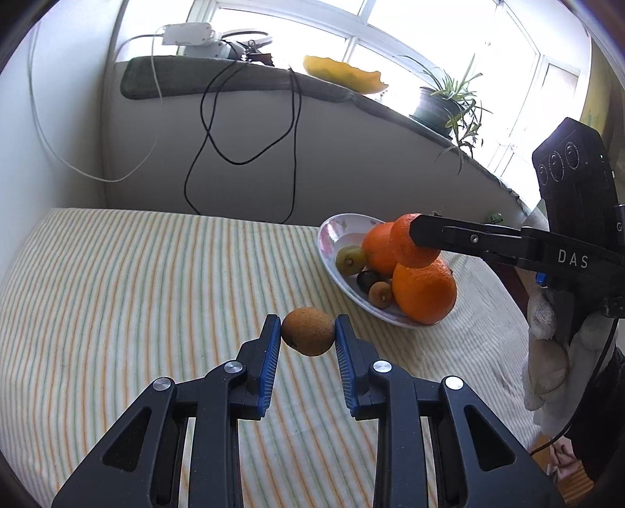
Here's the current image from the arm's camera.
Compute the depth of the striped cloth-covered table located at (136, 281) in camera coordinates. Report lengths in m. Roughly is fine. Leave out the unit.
0.18

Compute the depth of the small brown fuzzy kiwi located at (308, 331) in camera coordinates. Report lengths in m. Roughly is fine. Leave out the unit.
0.11

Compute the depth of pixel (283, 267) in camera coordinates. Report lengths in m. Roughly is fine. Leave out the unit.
0.25

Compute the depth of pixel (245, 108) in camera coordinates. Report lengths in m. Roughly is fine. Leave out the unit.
0.35

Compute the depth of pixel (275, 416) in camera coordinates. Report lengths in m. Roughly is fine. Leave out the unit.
0.14

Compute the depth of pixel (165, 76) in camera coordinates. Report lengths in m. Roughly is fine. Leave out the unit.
0.26

